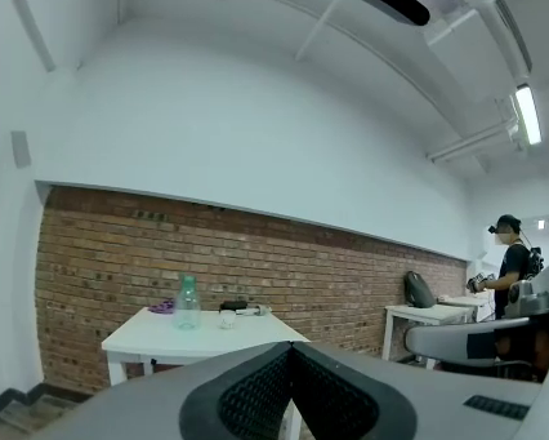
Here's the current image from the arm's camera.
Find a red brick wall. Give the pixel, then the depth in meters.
329,270, 1.51 metres

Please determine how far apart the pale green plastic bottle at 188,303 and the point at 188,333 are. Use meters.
0.13

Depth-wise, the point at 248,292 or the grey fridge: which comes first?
no grey fridge in this image

